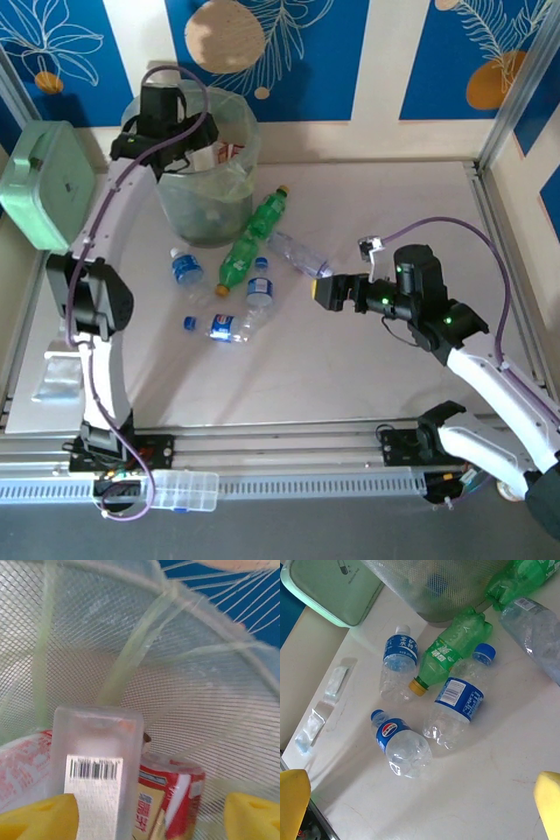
### Is the closest approach of the TCP's axis to the bin seen at (216, 687) within 2 cm?
Nope.

### Vertical offset of the red-and-gold pack seen at (165, 815) w.r.t. gripper axis, gripper frame.
7.8 cm down.

### Along the line the hand is pointing, how far ahead of the fingertips does the bin seen at (216, 687) lie?
10.1 cm.

### Along the gripper's forward direction, how far do the fingertips have left to the red-and-gold pack seen at (165, 815)?
6.6 cm.

### In which direction and by how much should the end effector translate sideways to align with the red-and-gold pack seen at (165, 815)?
1.2 cm to the right.

